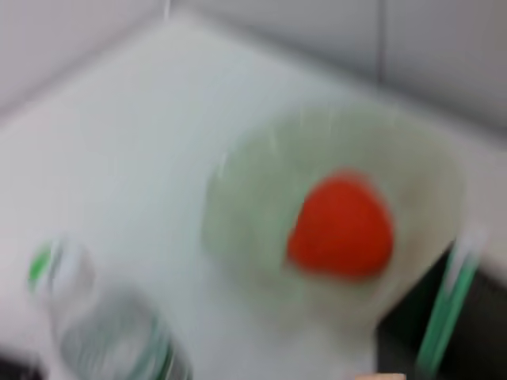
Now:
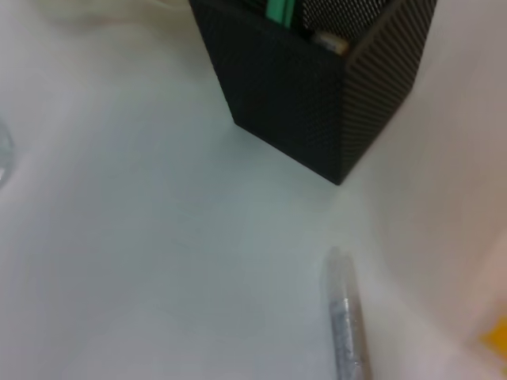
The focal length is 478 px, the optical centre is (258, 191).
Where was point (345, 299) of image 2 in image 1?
out of view
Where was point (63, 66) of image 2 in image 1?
[236, 324]
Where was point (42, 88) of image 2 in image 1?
[218, 340]
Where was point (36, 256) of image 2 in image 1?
out of view
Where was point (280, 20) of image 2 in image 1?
[429, 354]
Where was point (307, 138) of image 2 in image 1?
out of view
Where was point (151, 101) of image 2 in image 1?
[303, 368]
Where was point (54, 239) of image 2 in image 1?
out of view
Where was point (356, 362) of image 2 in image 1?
out of view
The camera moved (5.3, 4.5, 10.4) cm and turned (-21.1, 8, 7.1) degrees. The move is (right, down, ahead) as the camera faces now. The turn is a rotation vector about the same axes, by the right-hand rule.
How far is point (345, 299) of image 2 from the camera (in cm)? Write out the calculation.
Match in image 1: out of view, so can't triangulate
Depth: about 23.0 cm
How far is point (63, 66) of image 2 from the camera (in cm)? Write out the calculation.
Match in image 1: (236, 324)
Lens distortion: small
With the camera's turn undone = (236, 324) rotated by (21.1, -8, -7.1) degrees = (175, 151)
Parallax in x = 175 - 63 = 112 px
Pixels from centre = 175 - 258 = -83 px
Depth = (focal length * move right - pixels from centre * move ahead) / parallax = (478 * 5.3 - (-83) * 10.4) / 112 = (2533.4 - (-863.2)) / 112 = 3396.6 / 112 = 30.3 cm
